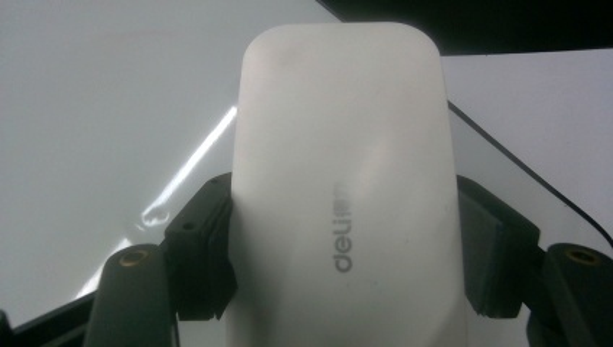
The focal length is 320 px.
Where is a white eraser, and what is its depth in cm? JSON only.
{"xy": [346, 247], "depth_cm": 8.3}
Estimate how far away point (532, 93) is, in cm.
28.1
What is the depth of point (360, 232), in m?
0.084
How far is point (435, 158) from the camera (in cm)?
8.8
